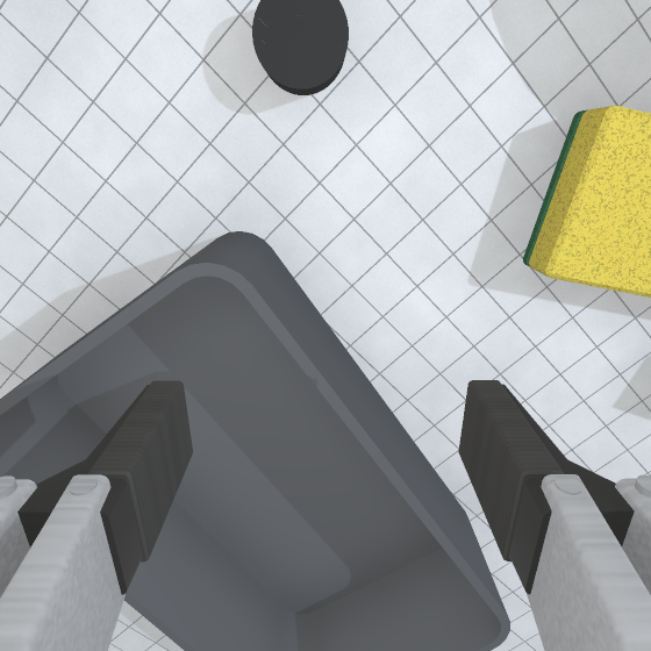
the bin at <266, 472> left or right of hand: Left
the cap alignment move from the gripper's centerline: Left: 0.9 centimetres and up: 10.4 centimetres
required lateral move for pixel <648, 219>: Right
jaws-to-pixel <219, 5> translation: Left: 4.3 centimetres, up: 12.0 centimetres and forward: 11.2 centimetres
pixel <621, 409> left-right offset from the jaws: Right: 16.5 centimetres
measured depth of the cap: 16.8 centimetres
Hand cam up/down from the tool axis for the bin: Down
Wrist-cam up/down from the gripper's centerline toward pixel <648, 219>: Up
